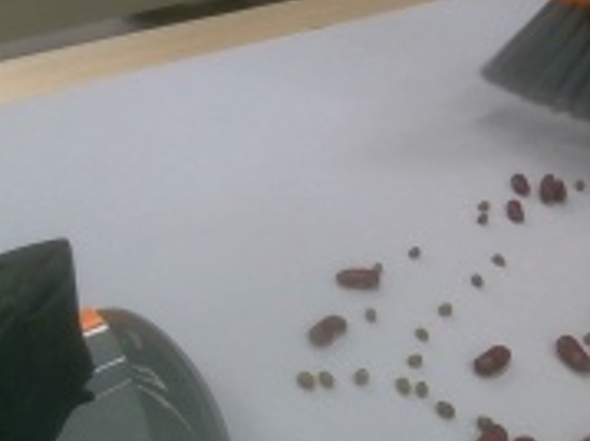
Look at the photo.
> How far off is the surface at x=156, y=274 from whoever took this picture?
Approximately 28.1 centimeters.
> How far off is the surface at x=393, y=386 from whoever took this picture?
Approximately 23.9 centimeters.
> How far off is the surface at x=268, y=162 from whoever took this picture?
Approximately 35.1 centimeters.
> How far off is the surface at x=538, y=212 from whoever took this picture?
Approximately 32.8 centimeters.
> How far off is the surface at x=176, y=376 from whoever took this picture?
Approximately 21.2 centimeters.
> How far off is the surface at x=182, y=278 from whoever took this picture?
Approximately 27.9 centimeters.
